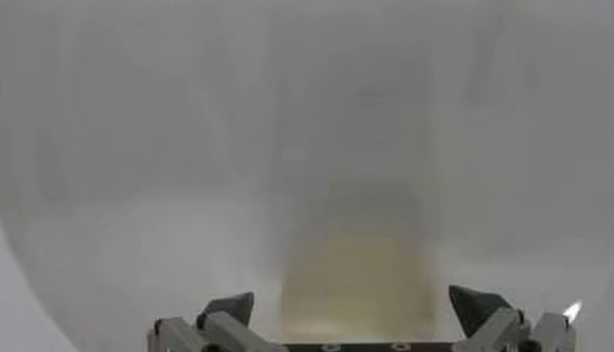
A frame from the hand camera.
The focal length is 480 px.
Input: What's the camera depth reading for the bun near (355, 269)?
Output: 24.9 cm
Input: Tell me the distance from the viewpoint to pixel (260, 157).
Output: 24.3 cm
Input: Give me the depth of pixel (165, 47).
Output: 23.6 cm
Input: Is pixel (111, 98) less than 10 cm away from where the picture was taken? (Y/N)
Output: N
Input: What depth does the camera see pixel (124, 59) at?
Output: 23.5 cm
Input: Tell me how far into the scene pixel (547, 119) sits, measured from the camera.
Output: 24.4 cm
